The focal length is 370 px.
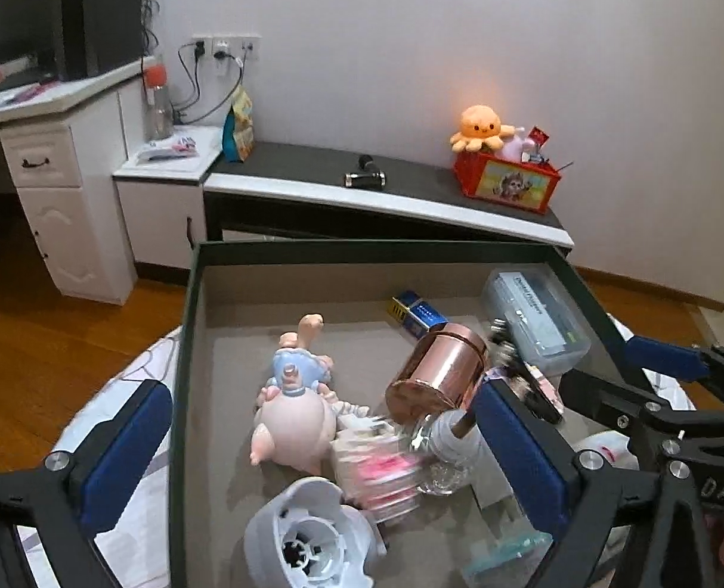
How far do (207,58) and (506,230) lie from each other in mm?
1119

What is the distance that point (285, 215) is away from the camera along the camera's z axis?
1.02 metres

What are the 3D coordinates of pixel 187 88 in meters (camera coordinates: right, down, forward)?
(-0.596, -0.723, 1.036)

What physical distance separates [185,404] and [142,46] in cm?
129.4

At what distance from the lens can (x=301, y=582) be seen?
10.0 cm

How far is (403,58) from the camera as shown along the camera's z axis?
3.344ft

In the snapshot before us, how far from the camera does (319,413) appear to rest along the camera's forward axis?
162mm

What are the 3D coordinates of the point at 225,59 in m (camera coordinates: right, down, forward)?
(-0.437, -0.783, 0.979)

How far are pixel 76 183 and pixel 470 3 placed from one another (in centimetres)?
130.3

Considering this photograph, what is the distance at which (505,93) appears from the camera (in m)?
1.09

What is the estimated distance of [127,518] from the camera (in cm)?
13.3

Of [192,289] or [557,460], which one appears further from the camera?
[192,289]

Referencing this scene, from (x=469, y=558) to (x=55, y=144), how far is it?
42.77 inches

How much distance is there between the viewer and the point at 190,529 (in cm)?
11.9

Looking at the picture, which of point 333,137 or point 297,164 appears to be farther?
point 333,137

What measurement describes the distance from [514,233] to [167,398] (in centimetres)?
110.2

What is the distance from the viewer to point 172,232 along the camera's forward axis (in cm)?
103.1

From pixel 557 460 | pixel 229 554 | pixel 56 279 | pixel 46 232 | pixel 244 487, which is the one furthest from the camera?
pixel 56 279

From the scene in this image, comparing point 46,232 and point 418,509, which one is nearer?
point 418,509

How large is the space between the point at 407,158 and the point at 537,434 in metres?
1.31

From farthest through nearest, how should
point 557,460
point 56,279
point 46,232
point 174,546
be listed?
point 56,279 → point 46,232 → point 174,546 → point 557,460

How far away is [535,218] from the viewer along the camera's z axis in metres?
1.13

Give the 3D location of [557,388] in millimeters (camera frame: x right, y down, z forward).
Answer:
(149, 72, 244)
